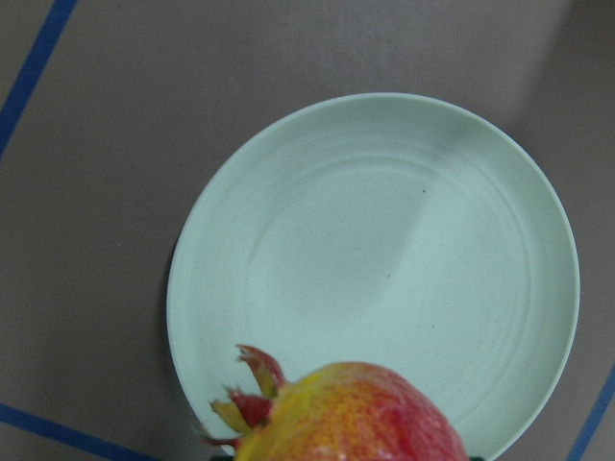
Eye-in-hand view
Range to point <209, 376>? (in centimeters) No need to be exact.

I'd say 24 cm.

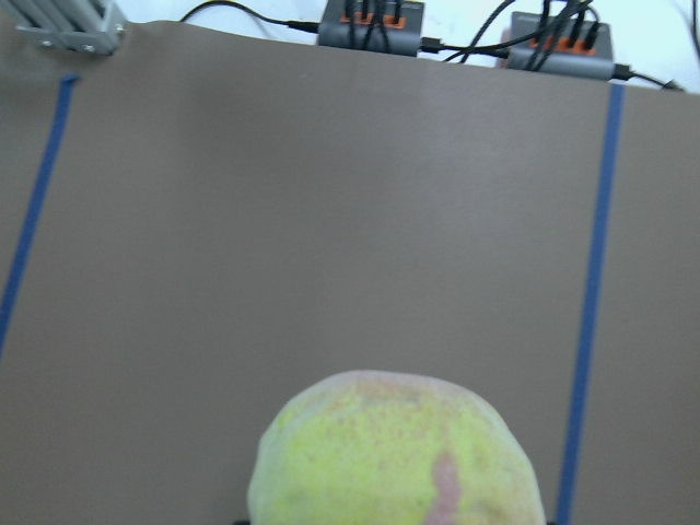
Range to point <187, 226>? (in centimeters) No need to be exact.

I'd say 36 cm.

